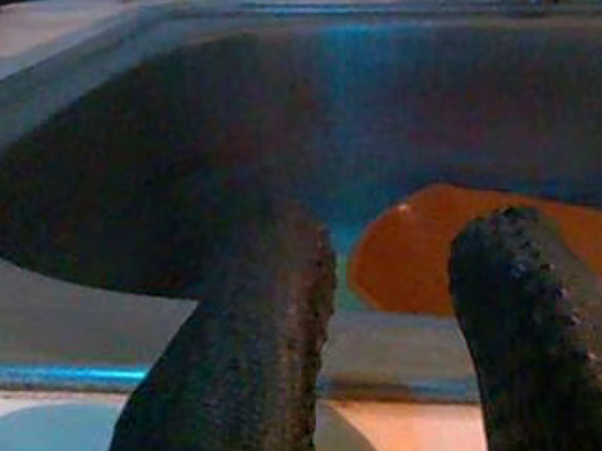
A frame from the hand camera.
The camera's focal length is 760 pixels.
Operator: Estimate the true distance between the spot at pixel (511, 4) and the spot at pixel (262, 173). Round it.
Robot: Roughly 8 in
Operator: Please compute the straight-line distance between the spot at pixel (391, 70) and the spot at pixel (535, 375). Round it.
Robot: Roughly 17 in
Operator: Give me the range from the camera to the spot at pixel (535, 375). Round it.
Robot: Roughly 3 in
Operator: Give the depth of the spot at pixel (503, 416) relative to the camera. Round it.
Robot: Roughly 3 in
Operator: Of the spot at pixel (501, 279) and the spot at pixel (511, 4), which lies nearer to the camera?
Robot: The spot at pixel (501, 279)
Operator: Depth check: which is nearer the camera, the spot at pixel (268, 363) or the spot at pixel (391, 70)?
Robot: The spot at pixel (268, 363)
